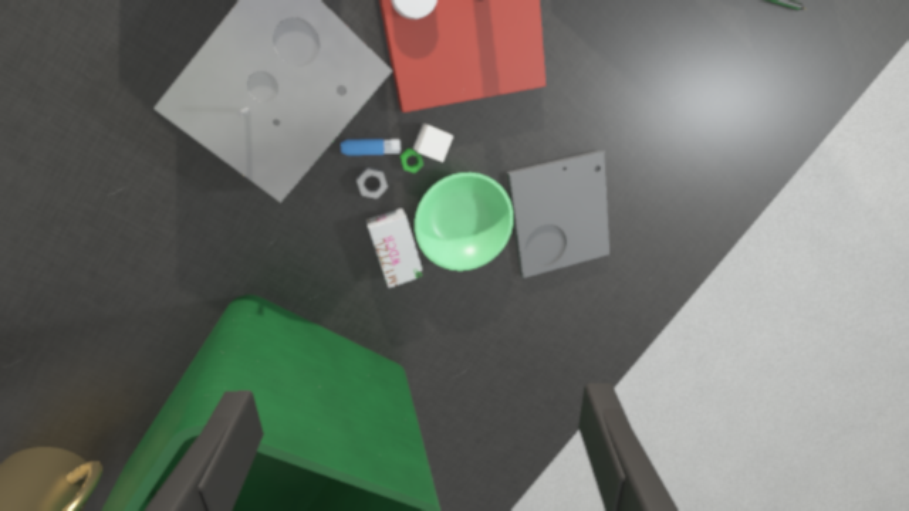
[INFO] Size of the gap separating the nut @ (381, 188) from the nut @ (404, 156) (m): 0.021 metres
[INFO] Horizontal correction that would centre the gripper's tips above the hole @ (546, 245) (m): 0.213 metres
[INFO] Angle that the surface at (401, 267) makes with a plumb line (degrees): 90 deg
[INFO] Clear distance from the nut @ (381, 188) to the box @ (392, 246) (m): 0.021 metres
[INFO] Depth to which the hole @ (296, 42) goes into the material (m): 0.004 metres
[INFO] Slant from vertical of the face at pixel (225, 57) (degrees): 90 deg
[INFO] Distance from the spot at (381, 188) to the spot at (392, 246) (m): 0.057 metres
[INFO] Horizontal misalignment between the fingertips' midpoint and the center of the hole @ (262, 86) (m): 0.116 metres
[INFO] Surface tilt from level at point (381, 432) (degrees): 90 deg
